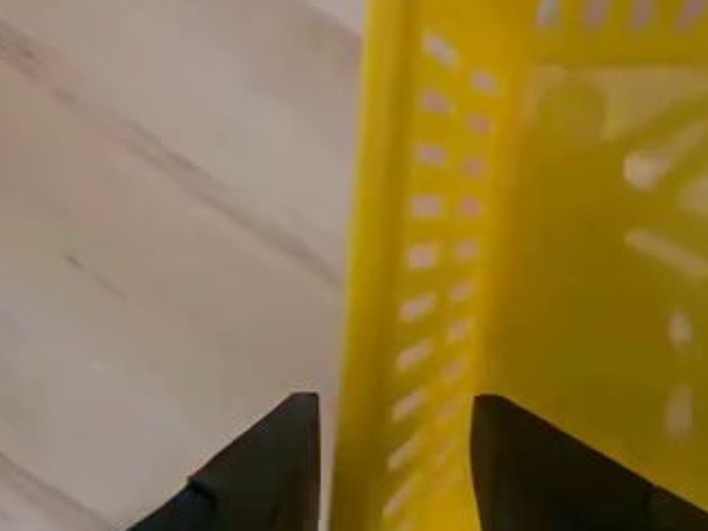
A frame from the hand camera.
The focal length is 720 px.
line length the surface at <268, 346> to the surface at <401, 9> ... 0.079 m
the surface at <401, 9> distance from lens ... 0.090 m
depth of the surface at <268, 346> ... 0.148 m
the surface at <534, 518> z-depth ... 0.078 m
